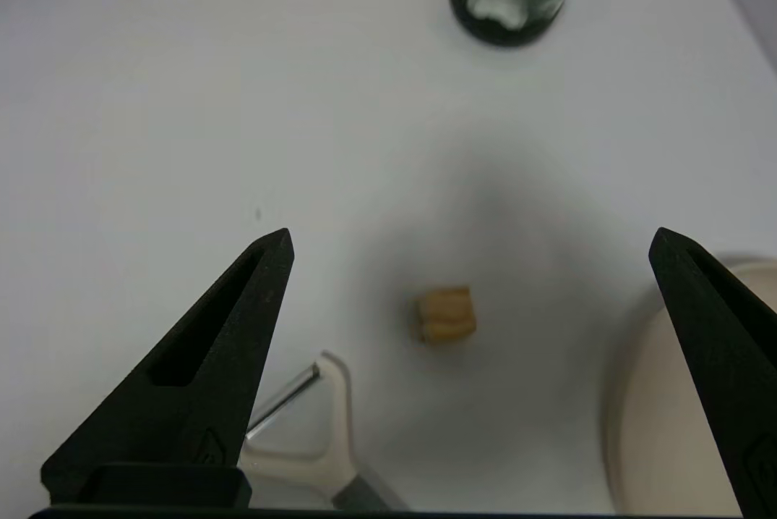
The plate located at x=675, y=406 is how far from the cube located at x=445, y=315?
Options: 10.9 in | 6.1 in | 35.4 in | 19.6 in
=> 6.1 in
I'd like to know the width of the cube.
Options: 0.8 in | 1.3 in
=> 1.3 in
